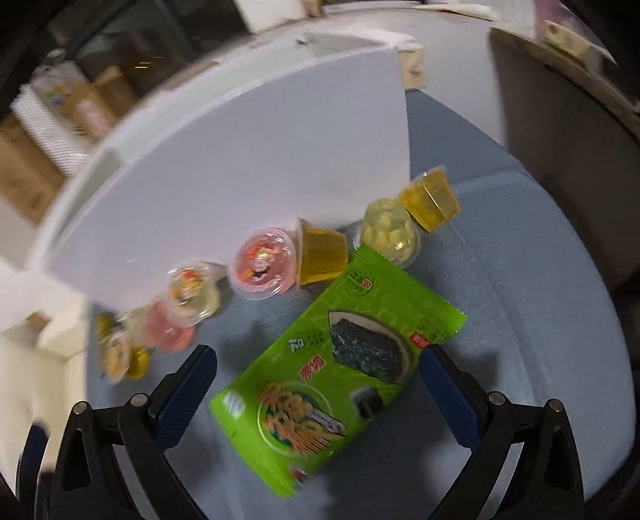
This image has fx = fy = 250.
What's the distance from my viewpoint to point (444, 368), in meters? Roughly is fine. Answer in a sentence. The photo places point (444, 368) at a depth of 0.08 m.
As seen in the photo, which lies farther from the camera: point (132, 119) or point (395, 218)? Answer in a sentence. Checking point (132, 119) against point (395, 218), the farther from the camera turns out to be point (132, 119).
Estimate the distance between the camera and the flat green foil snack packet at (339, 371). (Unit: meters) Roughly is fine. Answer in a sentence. The depth of the flat green foil snack packet at (339, 371) is 0.12 m.
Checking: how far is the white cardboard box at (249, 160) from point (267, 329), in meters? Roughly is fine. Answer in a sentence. The white cardboard box at (249, 160) and point (267, 329) sit about 0.11 m from each other.
